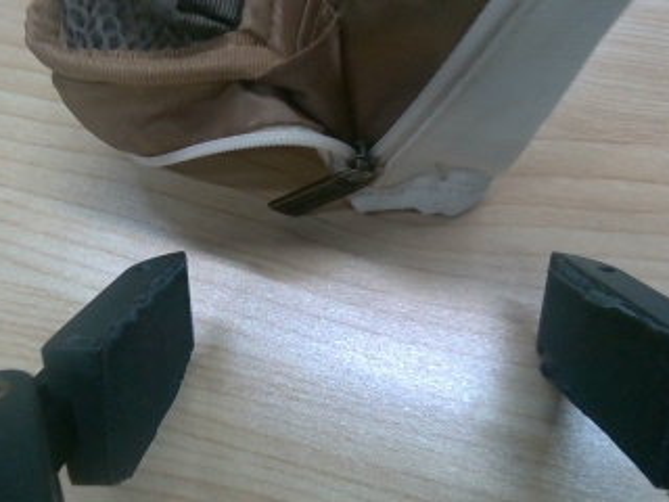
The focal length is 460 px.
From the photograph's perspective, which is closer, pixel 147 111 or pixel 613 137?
pixel 147 111

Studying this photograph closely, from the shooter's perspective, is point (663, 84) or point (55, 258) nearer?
point (55, 258)

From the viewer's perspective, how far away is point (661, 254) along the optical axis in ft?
0.383

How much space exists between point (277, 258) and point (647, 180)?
0.104m

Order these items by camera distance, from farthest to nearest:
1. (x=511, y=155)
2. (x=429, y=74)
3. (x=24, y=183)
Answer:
(x=24, y=183), (x=511, y=155), (x=429, y=74)

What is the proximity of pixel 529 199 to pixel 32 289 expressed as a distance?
0.135m

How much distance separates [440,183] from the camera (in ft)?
0.365

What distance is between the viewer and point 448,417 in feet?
0.329

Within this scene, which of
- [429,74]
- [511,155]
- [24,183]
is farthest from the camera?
[24,183]

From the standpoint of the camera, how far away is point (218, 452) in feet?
0.322

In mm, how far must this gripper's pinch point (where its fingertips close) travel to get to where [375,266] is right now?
6

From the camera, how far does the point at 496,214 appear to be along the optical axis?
0.403ft

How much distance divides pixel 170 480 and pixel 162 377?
3.4 cm

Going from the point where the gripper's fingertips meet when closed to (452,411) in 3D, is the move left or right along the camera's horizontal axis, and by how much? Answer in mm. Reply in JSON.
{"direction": "right", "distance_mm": 20}

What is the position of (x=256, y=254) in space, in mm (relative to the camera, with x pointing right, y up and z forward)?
(-21, -1, 119)

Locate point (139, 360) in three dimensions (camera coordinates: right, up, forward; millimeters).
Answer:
(-31, -17, 70)

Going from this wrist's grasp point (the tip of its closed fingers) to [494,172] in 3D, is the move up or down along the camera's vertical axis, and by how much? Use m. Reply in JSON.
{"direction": "up", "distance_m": 0.025}

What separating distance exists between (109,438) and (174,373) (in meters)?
0.019

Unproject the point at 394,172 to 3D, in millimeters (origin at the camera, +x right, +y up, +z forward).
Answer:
(14, 18, 106)

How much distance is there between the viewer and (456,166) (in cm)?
10.5

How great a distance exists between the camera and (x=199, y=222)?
0.125 meters

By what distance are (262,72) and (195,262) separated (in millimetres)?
55

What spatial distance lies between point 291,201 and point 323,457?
0.060 m

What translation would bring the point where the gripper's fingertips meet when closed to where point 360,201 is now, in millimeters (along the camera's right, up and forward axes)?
(0, 19, 5)

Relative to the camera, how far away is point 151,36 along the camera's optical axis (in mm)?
92

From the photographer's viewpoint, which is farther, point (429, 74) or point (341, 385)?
point (341, 385)

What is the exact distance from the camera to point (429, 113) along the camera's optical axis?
87 mm
